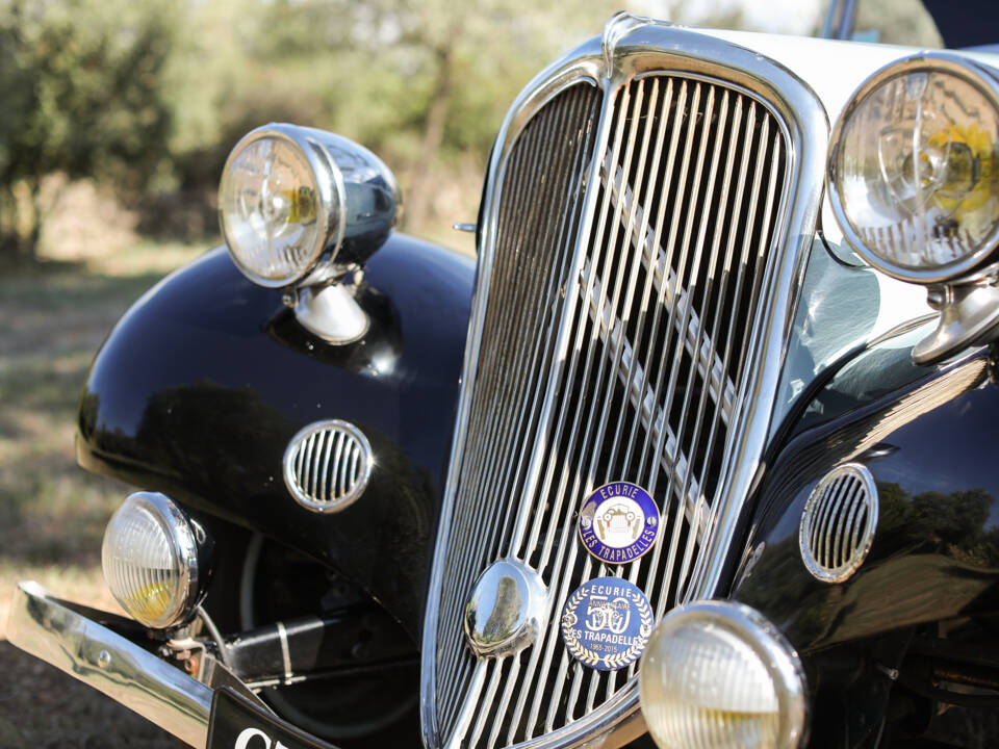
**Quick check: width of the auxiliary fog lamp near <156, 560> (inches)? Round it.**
6 inches wide.

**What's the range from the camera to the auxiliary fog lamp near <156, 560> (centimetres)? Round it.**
Estimated at 176 centimetres.

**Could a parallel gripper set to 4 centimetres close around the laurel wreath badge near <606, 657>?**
No.

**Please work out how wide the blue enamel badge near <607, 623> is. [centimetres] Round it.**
About 9 centimetres, judging by the image.

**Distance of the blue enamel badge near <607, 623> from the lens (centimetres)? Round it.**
155 centimetres, roughly.

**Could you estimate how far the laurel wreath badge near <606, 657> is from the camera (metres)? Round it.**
That's 1.55 metres.

